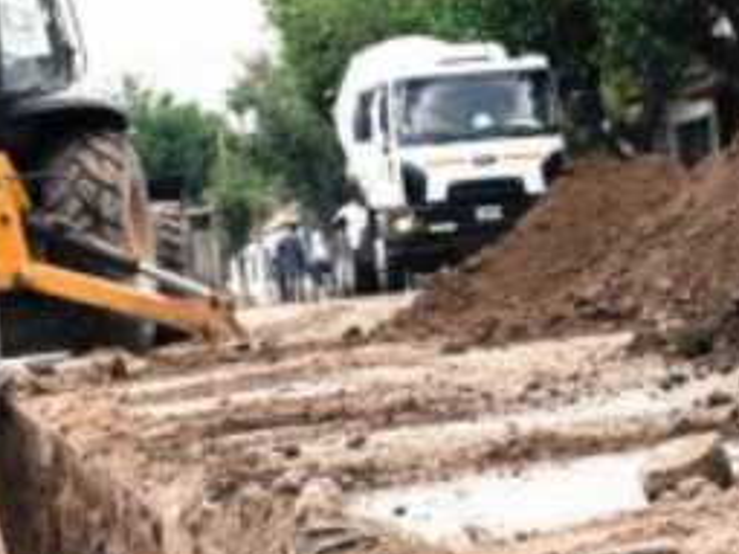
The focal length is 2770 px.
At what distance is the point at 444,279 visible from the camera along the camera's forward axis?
59.4 ft

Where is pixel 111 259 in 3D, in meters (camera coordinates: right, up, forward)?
(-1.42, 0.10, 15.17)

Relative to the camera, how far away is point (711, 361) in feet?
37.6

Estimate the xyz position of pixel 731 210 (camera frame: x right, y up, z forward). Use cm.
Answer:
(209, 38, 1614)

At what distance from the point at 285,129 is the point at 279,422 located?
65.0m

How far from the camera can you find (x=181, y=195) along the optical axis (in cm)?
2107

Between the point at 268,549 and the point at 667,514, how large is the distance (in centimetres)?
88

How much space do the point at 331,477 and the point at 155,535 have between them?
65 cm

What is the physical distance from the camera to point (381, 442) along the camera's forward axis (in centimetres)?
872

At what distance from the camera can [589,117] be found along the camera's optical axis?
38319mm

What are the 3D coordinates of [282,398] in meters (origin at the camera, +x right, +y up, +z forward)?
(-0.36, -0.50, 11.30)

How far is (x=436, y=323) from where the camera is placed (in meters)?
17.0

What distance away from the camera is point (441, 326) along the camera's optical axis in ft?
55.3

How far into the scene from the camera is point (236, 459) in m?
8.09

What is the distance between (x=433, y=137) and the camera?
104ft
